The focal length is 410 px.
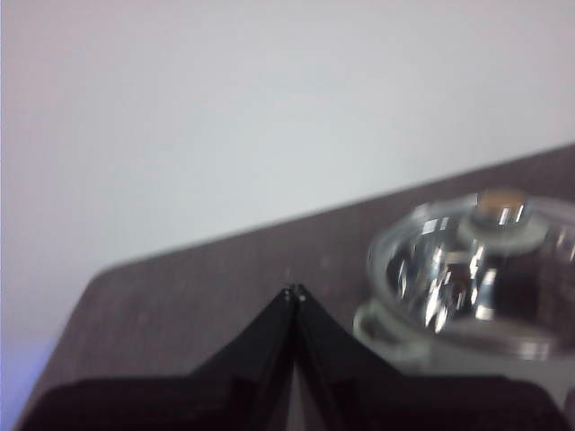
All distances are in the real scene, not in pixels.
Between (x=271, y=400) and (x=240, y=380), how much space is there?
0.098ft

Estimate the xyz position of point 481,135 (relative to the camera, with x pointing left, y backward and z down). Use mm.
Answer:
(-390, -858, -170)

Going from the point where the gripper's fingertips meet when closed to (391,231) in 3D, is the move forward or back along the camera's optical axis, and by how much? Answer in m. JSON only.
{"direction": "forward", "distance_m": 0.322}

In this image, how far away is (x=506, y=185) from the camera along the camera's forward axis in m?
0.781

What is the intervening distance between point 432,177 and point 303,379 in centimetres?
83.8

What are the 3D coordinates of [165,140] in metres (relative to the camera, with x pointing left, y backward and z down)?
(0.232, -0.738, -0.136)

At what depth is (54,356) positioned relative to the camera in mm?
604

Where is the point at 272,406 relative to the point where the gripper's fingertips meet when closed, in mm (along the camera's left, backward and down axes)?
(5, 43, 15)

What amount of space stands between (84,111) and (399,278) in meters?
0.585

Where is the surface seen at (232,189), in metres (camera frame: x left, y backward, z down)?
(0.123, -0.805, -0.052)

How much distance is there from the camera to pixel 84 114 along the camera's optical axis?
0.693 m

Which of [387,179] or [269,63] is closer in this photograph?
[269,63]

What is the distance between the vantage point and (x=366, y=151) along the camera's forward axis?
32.52 inches

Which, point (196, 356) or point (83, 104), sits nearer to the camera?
point (196, 356)

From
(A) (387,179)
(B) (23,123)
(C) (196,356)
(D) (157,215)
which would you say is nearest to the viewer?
(C) (196,356)

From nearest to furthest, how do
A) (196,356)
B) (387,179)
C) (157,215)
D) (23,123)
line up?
(196,356)
(23,123)
(157,215)
(387,179)

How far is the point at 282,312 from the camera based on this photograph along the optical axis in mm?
108

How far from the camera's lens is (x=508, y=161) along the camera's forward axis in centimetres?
87.5

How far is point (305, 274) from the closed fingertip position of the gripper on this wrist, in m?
0.531

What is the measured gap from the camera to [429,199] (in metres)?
0.793

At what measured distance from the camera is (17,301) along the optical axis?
808 mm

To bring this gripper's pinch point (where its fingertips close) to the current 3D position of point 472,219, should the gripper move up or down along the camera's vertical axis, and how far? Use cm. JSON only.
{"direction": "up", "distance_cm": 2.4}

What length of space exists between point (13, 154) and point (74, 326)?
0.310 m

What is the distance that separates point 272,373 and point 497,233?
1.024 feet

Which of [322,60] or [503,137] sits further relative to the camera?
[503,137]

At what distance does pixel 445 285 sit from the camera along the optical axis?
17.97 inches

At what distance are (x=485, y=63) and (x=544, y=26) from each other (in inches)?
5.00
